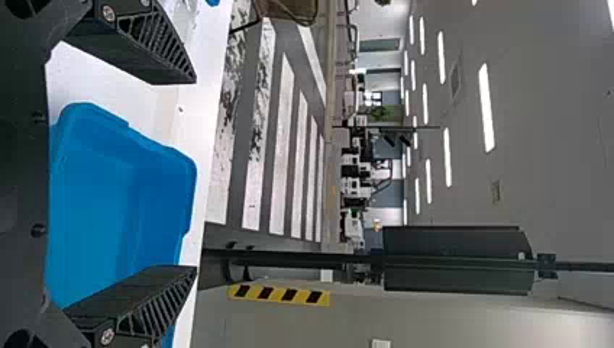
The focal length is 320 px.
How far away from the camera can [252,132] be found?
2947 millimetres

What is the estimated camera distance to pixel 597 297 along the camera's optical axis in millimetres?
2236

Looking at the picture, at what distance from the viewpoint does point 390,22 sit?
717.3 cm

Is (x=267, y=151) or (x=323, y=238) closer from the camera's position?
(x=267, y=151)

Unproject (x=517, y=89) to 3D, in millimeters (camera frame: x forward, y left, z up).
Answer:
(3460, -2291, 928)

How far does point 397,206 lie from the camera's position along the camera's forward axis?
6956mm

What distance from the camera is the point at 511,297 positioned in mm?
2345

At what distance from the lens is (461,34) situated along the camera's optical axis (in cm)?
526.3

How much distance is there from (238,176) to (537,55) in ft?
10.227

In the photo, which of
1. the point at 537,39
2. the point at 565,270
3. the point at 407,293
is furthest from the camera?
the point at 537,39

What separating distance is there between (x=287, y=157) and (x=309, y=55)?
2288mm

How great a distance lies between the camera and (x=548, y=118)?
2.883 meters

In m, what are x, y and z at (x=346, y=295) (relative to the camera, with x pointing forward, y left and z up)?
(2.240, -0.254, -0.874)

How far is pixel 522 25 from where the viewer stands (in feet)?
11.178

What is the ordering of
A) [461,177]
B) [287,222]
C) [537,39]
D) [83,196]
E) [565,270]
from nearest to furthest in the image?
1. [83,196]
2. [565,270]
3. [537,39]
4. [287,222]
5. [461,177]

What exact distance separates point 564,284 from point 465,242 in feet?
5.800

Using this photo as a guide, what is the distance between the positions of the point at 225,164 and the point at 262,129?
0.905 m

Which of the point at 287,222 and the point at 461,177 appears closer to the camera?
the point at 287,222

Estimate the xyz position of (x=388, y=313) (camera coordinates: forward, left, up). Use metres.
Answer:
(2.147, -0.532, -0.968)

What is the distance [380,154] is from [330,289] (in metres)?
5.120

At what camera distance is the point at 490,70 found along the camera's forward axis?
4.178 metres

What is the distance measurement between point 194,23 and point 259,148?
2496 mm

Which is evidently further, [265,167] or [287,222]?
[287,222]
